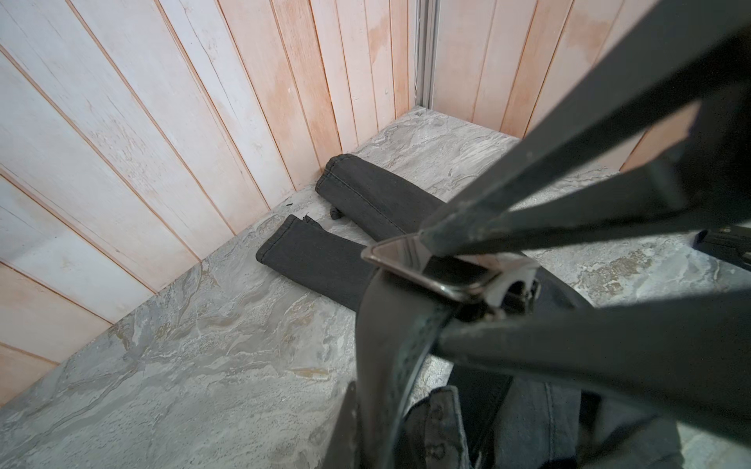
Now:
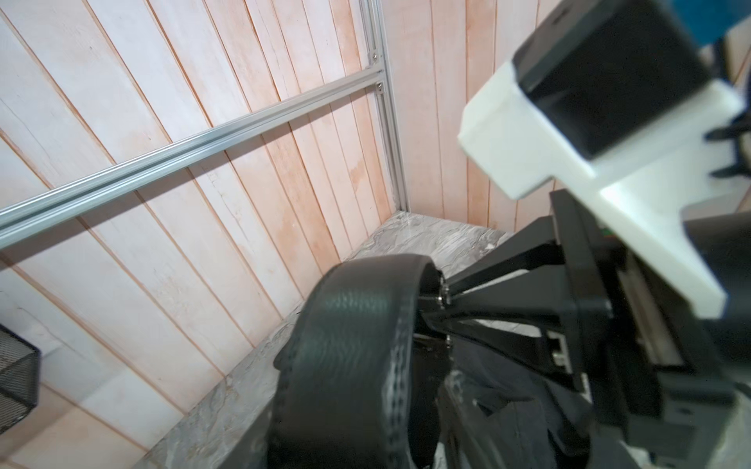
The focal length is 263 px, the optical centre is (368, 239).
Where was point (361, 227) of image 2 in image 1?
[372, 116]
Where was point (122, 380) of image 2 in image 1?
[64, 244]
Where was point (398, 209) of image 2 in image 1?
[418, 104]
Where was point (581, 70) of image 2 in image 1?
moved
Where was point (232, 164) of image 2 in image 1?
out of view
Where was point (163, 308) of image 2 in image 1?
[110, 163]
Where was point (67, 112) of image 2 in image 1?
out of view
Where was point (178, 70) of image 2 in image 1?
out of view
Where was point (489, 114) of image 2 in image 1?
moved
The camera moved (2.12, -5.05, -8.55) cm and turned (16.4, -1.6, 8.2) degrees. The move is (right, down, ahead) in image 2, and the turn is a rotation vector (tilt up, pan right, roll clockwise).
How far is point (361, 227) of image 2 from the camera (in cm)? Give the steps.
In image 1: (372, 116)
Lens distortion: small, but non-square pixels can throw off triangulation
Depth ≈ 72.4 cm
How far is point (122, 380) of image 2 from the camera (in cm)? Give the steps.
In image 1: (64, 244)
Lens distortion: small, but non-square pixels can throw off triangulation
Depth ≈ 38.3 cm
